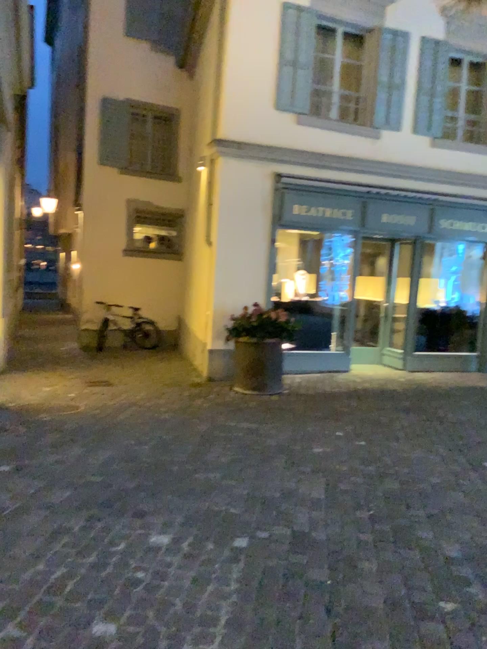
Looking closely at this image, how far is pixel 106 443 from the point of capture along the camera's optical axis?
4.04 m

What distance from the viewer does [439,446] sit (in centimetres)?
451

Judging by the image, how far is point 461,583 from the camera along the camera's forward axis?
92.7 inches

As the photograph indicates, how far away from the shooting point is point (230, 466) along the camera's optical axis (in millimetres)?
3742

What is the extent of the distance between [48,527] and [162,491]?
0.73m

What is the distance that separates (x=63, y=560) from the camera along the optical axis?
234 centimetres

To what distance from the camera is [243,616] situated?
202 cm

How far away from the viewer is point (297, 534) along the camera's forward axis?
8.98ft

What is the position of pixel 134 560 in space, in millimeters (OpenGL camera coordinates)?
(-480, -1080, -2379)

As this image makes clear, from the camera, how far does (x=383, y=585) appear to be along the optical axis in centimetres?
230

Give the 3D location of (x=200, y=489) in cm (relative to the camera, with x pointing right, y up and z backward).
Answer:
(-26, -105, -328)

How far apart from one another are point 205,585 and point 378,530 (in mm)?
1083

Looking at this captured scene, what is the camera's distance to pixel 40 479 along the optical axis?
10.7 feet

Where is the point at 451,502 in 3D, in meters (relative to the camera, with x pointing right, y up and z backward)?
(1.29, -1.14, -3.31)
